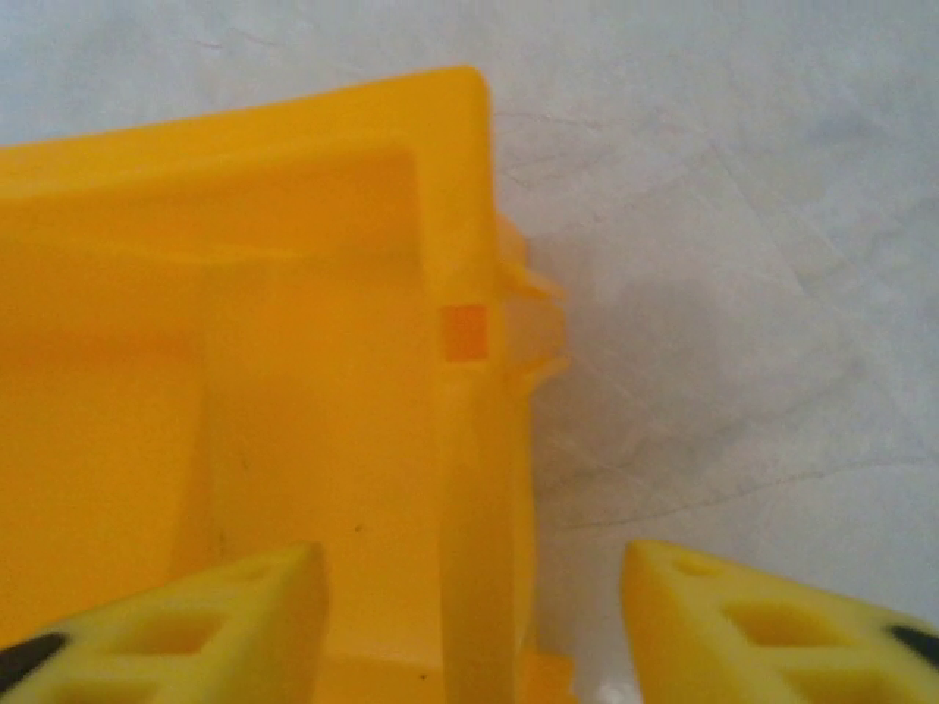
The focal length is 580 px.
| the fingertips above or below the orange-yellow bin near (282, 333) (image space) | Below |
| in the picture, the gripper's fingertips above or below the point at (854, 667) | Above |
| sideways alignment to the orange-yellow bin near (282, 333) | Left by 5.5 centimetres |
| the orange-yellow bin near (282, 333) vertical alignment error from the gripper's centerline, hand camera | Up by 0.4 centimetres |
